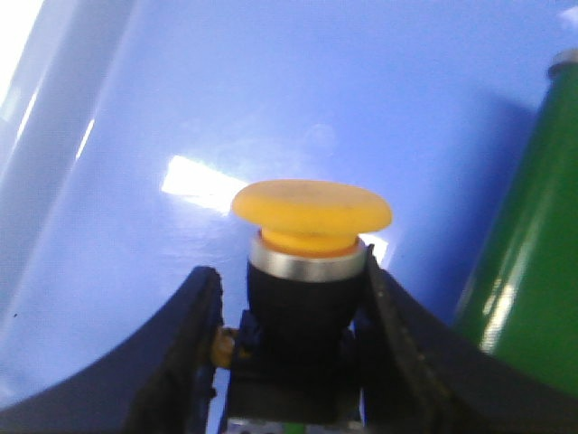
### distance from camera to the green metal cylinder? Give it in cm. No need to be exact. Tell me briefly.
About 16 centimetres.

